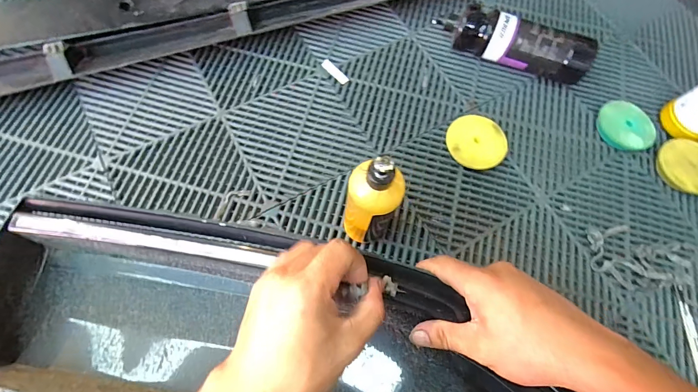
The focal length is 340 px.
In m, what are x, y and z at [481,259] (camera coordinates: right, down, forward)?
(0.204, 0.097, 0.527)

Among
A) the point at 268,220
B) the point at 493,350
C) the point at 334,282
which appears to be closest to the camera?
the point at 334,282

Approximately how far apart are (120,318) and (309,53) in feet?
1.71

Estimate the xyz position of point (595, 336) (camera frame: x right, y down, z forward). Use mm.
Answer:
(166, 94, 230)

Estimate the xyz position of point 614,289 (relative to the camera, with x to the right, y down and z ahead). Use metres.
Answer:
(0.402, 0.142, 0.518)

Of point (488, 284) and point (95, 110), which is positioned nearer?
point (488, 284)

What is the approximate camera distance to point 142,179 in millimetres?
540

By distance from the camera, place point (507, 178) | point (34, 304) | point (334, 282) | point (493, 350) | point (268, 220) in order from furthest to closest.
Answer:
point (507, 178) > point (268, 220) > point (34, 304) > point (493, 350) > point (334, 282)

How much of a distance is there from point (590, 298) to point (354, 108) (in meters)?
0.48

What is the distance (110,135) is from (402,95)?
0.50 metres

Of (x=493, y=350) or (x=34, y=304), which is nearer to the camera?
(x=493, y=350)

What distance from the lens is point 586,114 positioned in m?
0.62

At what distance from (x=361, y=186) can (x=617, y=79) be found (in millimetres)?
624

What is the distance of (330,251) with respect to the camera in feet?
0.76

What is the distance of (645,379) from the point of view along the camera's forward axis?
209 millimetres

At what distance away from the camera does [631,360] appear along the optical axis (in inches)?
8.60

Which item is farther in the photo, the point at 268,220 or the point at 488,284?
the point at 268,220

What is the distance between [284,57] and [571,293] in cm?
62.2

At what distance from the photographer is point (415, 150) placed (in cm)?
58.9

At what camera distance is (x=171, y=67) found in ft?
2.02

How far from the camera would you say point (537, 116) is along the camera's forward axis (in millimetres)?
624

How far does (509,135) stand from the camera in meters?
0.61

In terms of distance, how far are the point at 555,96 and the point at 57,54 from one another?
852 mm
